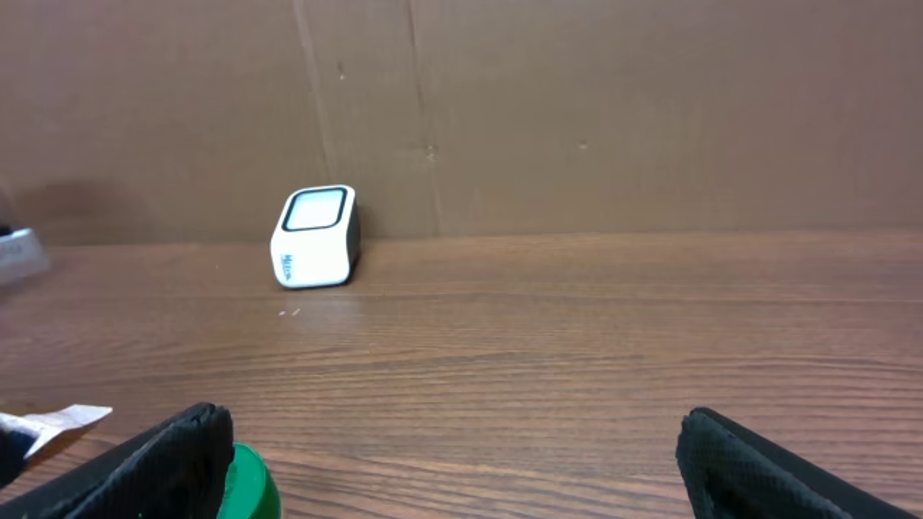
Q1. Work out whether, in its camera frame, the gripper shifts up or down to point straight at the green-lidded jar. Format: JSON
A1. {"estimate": "down"}

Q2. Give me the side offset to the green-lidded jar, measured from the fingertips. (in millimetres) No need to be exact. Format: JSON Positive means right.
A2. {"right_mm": -90}

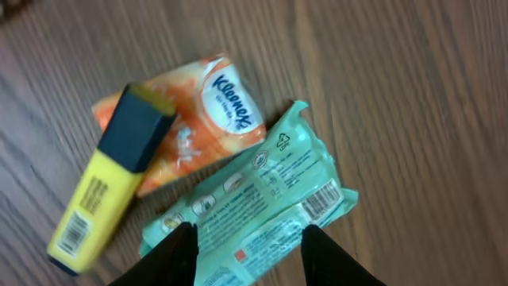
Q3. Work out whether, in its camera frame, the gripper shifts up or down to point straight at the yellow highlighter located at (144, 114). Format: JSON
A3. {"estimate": "up"}

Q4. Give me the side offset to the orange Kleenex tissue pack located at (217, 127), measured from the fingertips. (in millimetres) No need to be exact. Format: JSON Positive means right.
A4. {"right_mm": -18}

